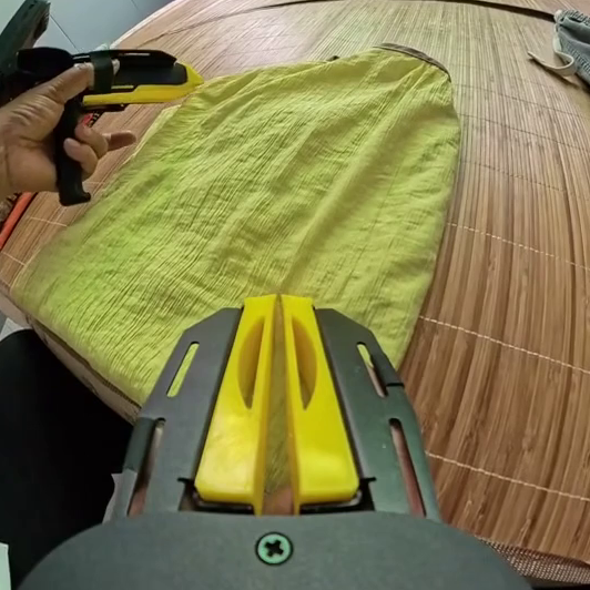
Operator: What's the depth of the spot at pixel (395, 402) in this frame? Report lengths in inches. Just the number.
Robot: 3.0
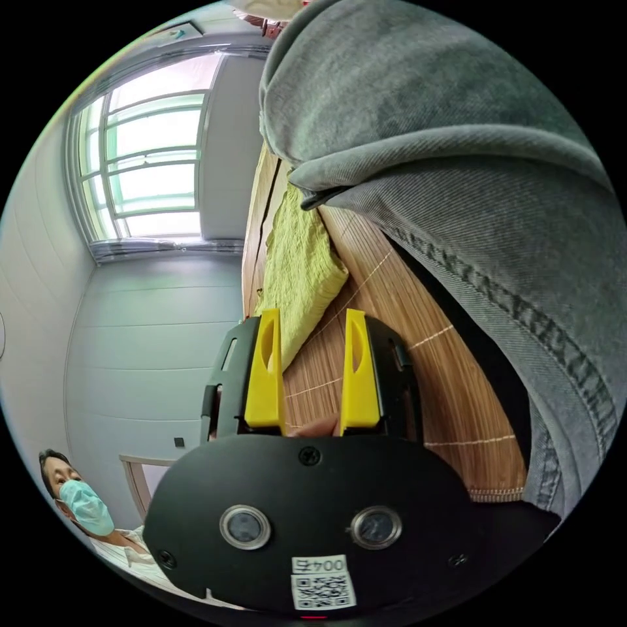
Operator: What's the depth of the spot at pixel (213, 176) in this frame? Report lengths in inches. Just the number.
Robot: 59.1
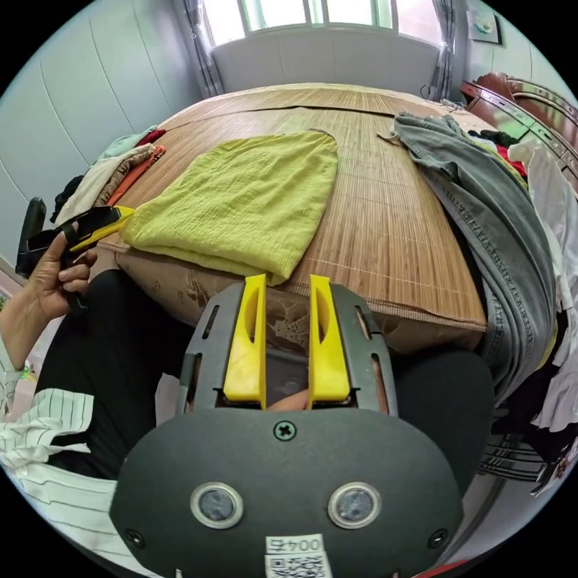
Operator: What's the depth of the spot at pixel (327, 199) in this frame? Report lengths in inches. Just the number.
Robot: 10.6
